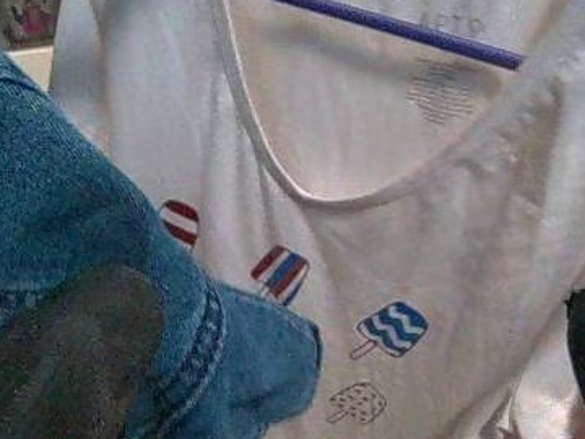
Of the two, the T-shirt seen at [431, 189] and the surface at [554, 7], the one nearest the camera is the surface at [554, 7].
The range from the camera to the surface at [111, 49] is 423 mm.
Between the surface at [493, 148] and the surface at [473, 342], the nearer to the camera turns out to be the surface at [493, 148].
